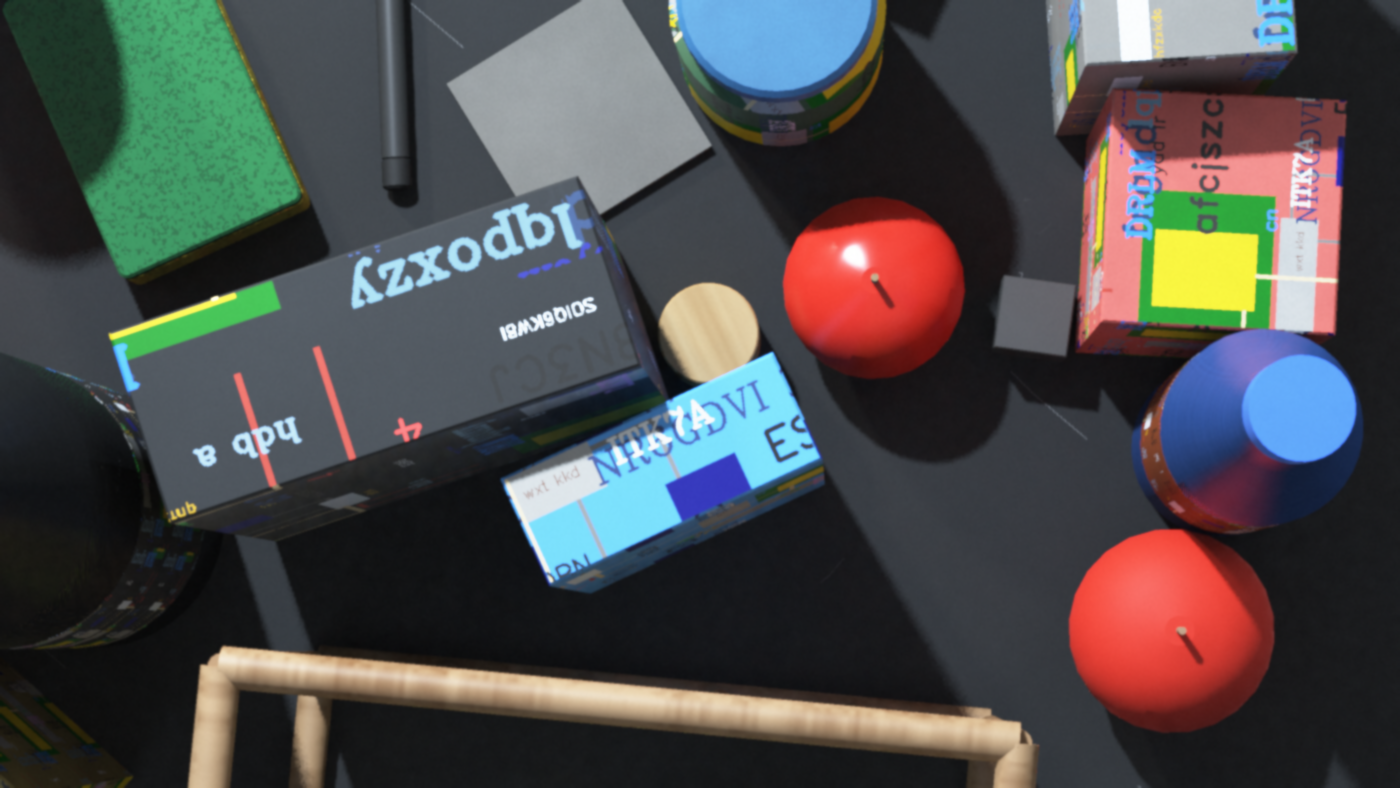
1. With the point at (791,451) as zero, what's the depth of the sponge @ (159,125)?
Roughly 0.6 feet farther from the camera.
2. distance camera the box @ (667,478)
I'd estimate 3.7 feet.
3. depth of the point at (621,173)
4.3 feet.
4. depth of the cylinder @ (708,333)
Depth: 4.2 feet.
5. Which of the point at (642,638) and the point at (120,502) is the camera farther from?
The point at (642,638) is more distant.
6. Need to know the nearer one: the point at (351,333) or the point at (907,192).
The point at (351,333) is nearer.
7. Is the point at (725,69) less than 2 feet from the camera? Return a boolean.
False
